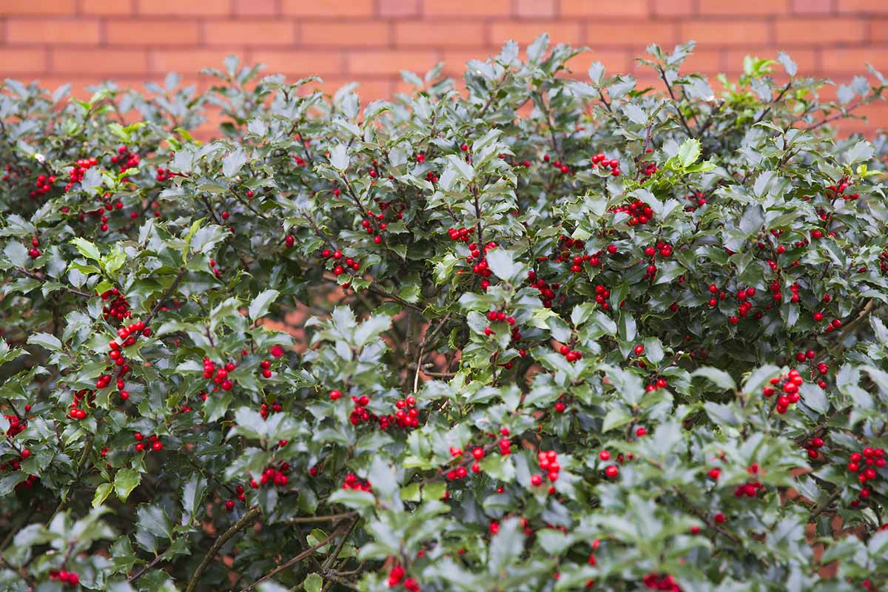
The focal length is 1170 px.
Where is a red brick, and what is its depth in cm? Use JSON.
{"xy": [99, 61], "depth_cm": 248.4}
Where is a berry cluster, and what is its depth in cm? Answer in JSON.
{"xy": [866, 468], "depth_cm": 130.5}
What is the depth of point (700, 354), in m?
1.524
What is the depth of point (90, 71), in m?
2.486
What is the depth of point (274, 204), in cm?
155.3
